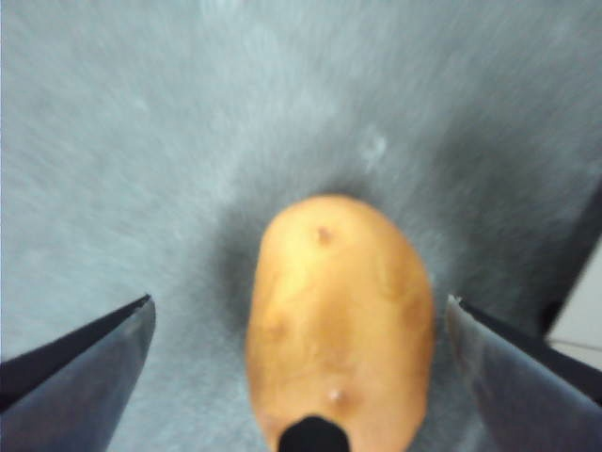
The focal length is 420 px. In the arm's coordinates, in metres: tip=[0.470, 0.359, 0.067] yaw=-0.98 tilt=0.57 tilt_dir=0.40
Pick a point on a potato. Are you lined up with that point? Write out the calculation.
Potato: pixel (339, 315)
Spot straight below the gripper: (308, 306)
Gap right in the picture ≈ 0.007 m
Gap up in the picture ≈ -0.002 m
Picture right, in the arm's axes = (cos(yaw), sin(yaw)) = (cos(-0.98), sin(-0.98)) = (0.557, -0.830)
Picture up, in the arm's axes = (-sin(yaw), cos(yaw)) = (0.830, 0.557)
Move = gap right × picture right + gap up × picture up = 0.007 × (0.557, -0.830) + (-0.002) × (0.830, 0.557) = (0.002, -0.007) m
New position = tip + move = (0.470, 0.359) + (0.002, -0.007) = (0.472, 0.352) m
Distance to move = √(0.002² + (-0.007)²) = 0.007 m
Lined up (within 0.02 m)? 0.007 < 0.02, so yes
